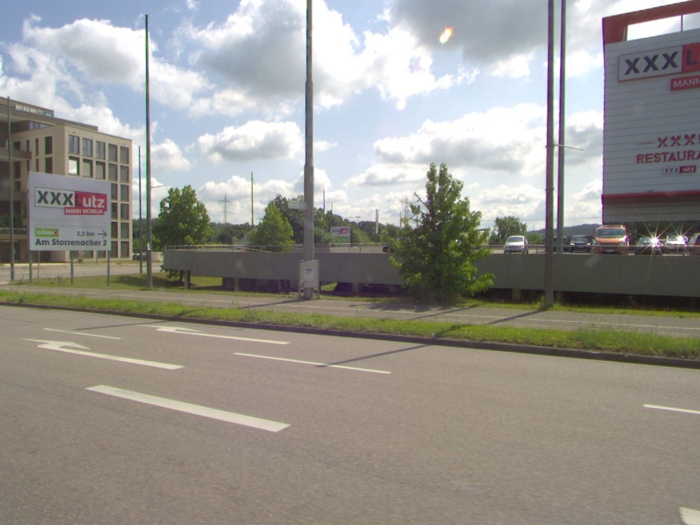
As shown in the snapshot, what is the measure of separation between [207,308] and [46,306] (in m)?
6.32

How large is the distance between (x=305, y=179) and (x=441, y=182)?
434cm

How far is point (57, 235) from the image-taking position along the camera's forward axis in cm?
2815

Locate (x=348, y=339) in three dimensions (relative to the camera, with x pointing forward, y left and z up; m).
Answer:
(10.18, 0.05, -1.48)

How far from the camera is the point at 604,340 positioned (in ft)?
28.9

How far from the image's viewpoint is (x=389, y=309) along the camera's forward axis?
1412cm

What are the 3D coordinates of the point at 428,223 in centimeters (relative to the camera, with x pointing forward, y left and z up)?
(1617, -247, 118)

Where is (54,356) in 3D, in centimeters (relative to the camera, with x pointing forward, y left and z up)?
(800, 485, -148)

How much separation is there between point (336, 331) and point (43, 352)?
5.47m

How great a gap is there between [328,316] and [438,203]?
18.4ft

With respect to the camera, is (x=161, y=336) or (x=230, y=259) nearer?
(x=161, y=336)

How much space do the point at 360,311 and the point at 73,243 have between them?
925 inches

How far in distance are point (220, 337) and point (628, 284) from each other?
46.4ft

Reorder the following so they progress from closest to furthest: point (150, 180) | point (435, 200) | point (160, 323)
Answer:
point (160, 323) < point (435, 200) < point (150, 180)

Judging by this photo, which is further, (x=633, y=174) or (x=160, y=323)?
(x=633, y=174)

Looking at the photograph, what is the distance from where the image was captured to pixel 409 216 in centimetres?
1665

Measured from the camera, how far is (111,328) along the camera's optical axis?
37.4 feet

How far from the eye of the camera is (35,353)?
8179mm

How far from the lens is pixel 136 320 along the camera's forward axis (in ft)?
42.8

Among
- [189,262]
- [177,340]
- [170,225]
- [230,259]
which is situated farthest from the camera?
[170,225]

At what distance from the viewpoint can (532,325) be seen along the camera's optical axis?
1108 centimetres

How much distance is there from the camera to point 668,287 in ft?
56.3

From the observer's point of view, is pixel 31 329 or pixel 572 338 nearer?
pixel 572 338
